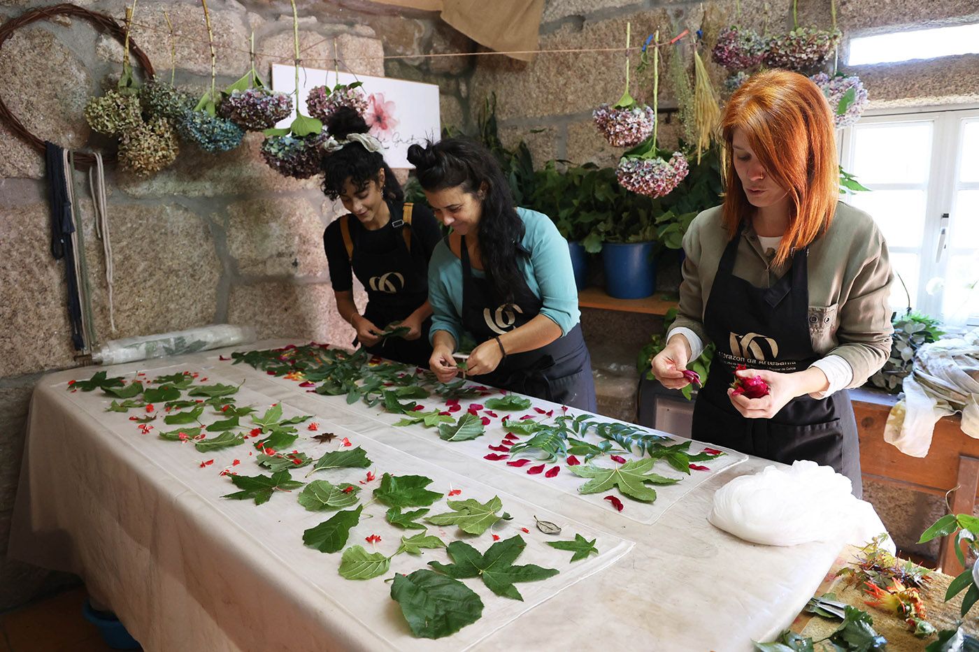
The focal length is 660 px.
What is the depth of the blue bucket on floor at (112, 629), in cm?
200.8
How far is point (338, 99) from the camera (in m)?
2.40
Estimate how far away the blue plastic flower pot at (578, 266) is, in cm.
309.0
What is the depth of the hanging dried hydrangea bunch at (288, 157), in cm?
237.1
